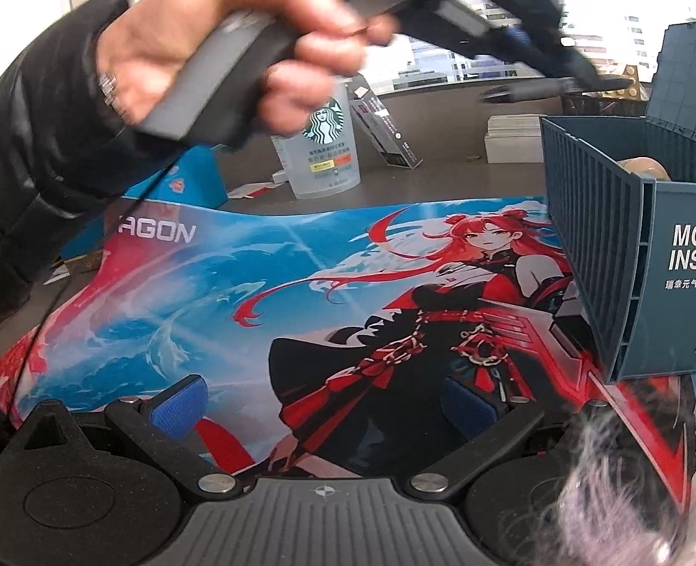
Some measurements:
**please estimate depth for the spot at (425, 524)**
approx. 4.6 cm

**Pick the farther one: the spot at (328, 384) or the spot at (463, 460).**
the spot at (328, 384)

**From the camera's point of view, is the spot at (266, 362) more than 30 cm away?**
no

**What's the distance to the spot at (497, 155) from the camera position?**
approx. 50.2 cm

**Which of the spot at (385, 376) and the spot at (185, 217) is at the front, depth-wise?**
the spot at (385, 376)

